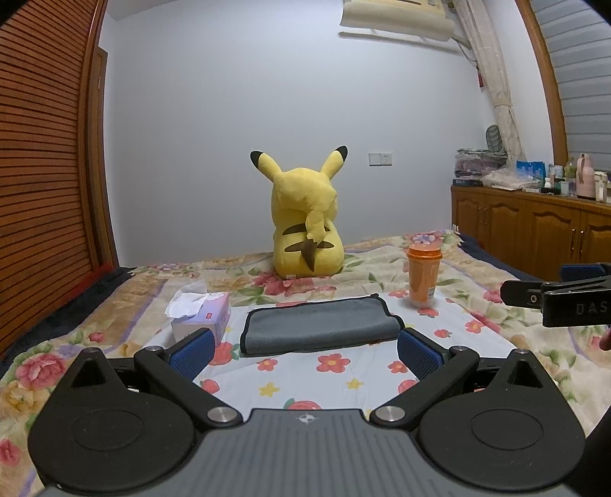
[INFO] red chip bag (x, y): Not in view
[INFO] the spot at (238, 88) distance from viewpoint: 1601 mm
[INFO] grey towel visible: Yes
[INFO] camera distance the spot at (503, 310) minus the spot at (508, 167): -976 mm
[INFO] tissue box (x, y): (202, 314)
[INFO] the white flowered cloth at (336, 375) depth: 412 mm
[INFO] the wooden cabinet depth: 1160 mm
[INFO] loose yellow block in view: No
